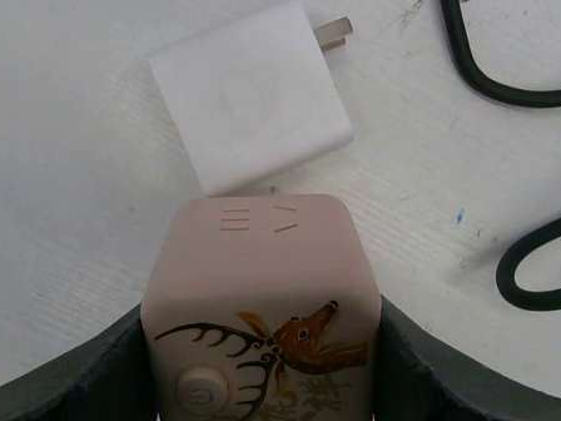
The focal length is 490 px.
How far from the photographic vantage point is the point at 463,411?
0.064m

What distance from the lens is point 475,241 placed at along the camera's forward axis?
198mm

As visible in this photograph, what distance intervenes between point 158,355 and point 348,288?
0.140 ft

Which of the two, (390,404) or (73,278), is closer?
(390,404)

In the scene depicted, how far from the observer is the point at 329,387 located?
0.113m

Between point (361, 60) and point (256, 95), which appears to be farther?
point (361, 60)

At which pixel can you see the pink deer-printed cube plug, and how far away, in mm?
(258, 272), 110 mm

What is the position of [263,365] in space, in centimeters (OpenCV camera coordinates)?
(-0.4, 3.5, 11.0)

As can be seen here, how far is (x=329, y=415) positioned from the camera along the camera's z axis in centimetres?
11.5

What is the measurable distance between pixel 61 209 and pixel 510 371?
193 mm

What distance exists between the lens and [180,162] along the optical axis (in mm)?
192

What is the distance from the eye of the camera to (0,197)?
0.188 metres

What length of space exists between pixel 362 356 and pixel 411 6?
0.155 metres

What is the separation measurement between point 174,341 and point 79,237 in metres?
0.102

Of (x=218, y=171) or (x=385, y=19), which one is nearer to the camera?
(x=218, y=171)

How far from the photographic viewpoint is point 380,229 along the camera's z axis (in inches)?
7.72

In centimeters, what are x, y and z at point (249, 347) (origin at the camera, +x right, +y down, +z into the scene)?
(-0.7, 3.1, 10.9)

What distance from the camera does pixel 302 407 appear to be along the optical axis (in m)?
0.114
